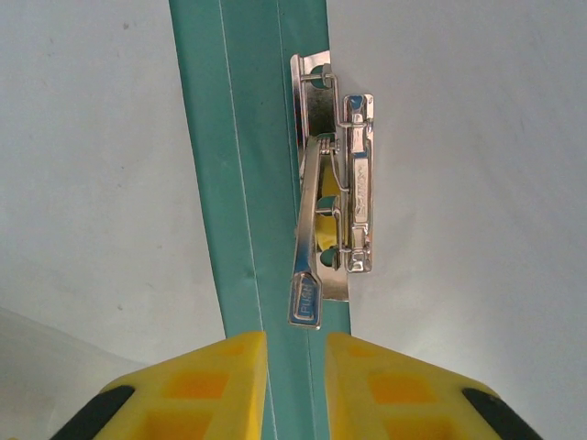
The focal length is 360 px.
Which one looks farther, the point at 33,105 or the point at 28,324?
the point at 28,324

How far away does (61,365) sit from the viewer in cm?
16.9

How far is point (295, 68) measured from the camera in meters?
0.13

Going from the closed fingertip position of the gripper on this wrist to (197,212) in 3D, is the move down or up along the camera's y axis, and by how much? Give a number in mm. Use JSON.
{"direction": "up", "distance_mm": 37}

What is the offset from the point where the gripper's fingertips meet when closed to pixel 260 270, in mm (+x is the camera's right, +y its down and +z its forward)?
(-14, -12, 60)

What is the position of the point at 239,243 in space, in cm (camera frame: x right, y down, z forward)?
(-2.2, 1.0, 15.0)

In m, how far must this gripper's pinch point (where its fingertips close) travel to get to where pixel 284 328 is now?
0.07

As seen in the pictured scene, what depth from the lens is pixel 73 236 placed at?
0.492 feet

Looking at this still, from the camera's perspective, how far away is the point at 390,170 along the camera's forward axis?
0.463 feet

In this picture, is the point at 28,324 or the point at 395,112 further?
the point at 28,324

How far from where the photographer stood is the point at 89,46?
129 millimetres

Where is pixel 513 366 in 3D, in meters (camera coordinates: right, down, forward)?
(0.104, 0.069, 0.167)

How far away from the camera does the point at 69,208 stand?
0.480 ft

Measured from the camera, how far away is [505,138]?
13.8 centimetres

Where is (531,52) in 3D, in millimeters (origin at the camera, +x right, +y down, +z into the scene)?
(87, -61, 129)

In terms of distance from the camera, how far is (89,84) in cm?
13.3

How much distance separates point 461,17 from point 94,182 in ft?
0.50

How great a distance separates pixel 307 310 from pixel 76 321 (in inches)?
4.75

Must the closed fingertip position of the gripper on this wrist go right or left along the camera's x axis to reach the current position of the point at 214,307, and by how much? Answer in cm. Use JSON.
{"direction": "left", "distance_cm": 3.5}

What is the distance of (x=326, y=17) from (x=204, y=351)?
0.377 feet

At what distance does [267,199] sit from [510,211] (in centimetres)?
9.9

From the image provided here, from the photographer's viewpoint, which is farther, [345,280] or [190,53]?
[345,280]

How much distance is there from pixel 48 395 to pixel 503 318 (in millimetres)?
218

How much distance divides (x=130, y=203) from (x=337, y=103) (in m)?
0.09

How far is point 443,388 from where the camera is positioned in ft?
0.21
